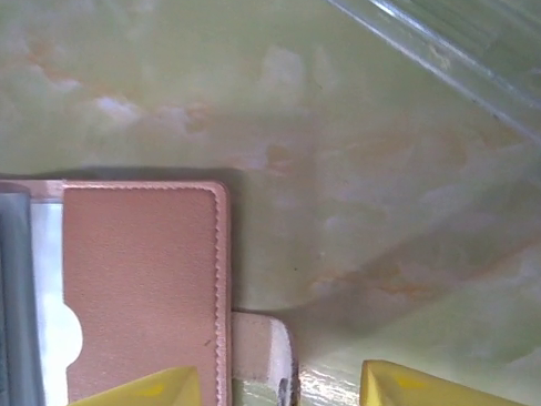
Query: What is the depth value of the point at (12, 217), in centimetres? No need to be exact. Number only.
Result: 15
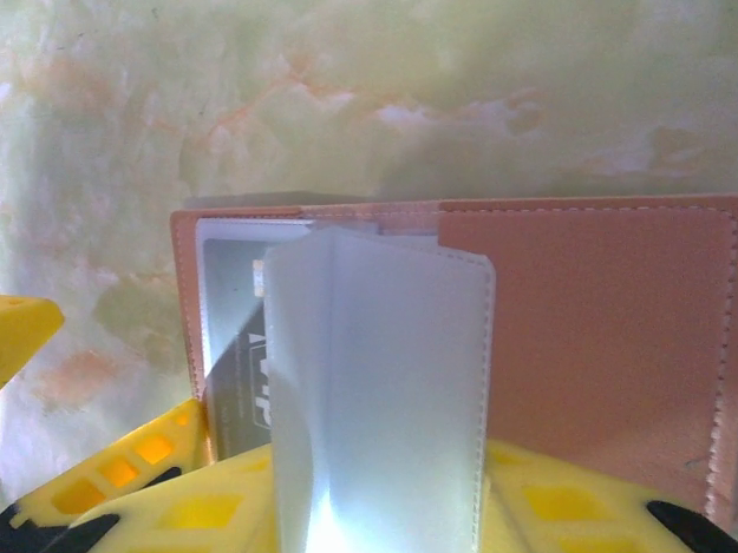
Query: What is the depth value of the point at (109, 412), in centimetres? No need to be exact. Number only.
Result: 21
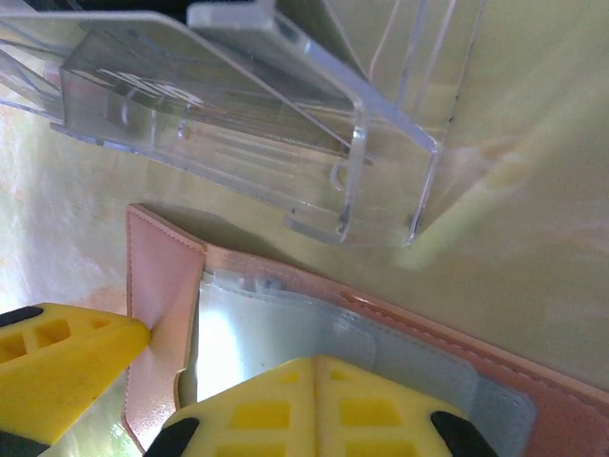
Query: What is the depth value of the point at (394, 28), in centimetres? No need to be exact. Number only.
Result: 8
